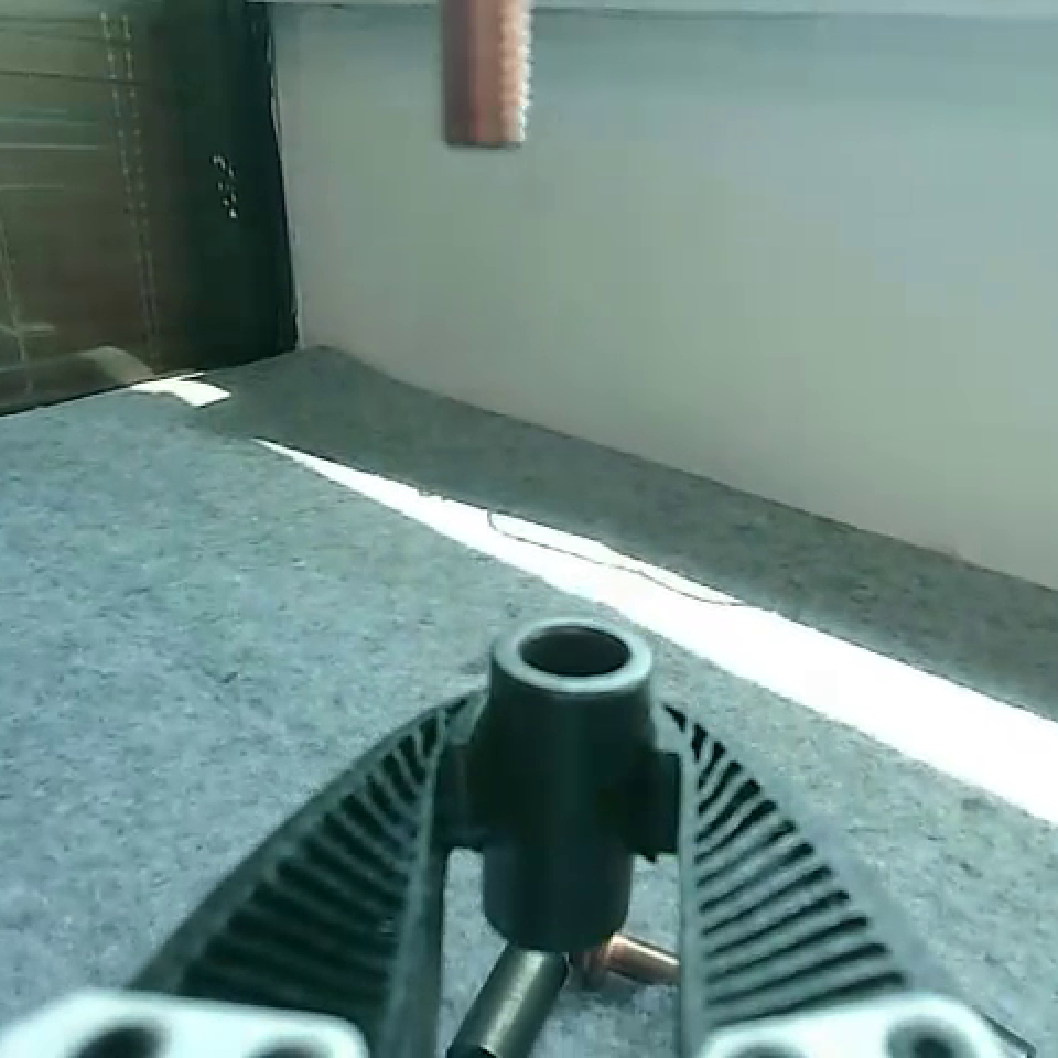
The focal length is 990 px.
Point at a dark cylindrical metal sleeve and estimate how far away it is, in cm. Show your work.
Location: (508, 1015)
Edge pixels: (479, 993), (540, 1024)
Apparent size = √((540 − 479)² + (1024 − 993)²) = 68 px
Real size ≈ 1.7 cm
Distance from the camera = focal length × real size ÷ apparent size = 990 × 1.7 ÷ 68 = 24.8 cm
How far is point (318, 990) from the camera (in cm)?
8.0
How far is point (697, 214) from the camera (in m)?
0.534
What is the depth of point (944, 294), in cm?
46.7
